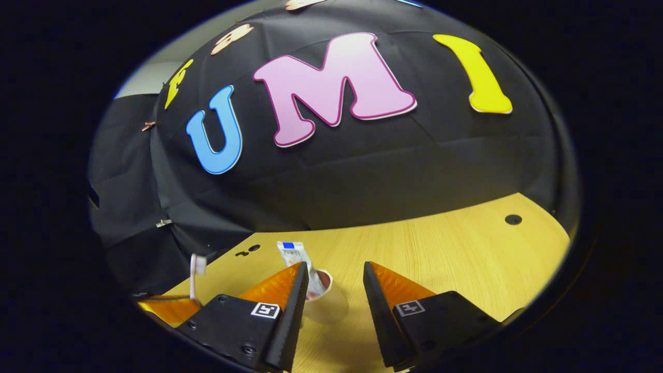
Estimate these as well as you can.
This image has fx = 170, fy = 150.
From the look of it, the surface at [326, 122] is 35.6 centimetres from the camera.
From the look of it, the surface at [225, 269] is 42.6 centimetres from the camera.
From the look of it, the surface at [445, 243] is 27.3 centimetres from the camera.
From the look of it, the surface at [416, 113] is 29.8 centimetres from the camera.
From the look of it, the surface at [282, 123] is 37.7 centimetres from the camera.
